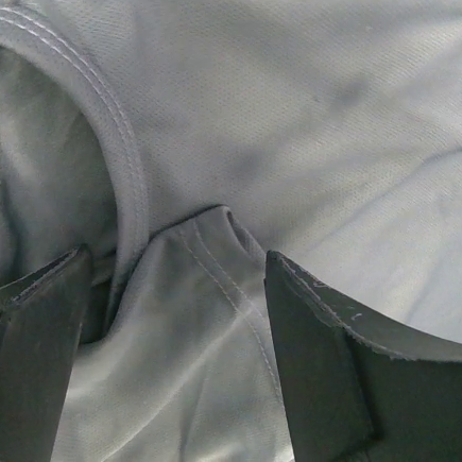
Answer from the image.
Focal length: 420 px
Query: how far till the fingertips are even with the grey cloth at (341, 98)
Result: I'd say 5.0 centimeters.
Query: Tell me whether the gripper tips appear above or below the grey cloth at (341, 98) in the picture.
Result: The gripper tips appear below the grey cloth at (341, 98) in the picture.
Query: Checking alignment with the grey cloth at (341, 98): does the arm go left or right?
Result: Right!
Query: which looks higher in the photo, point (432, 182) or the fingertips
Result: In the photo, point (432, 182) appears higher than the fingertips.
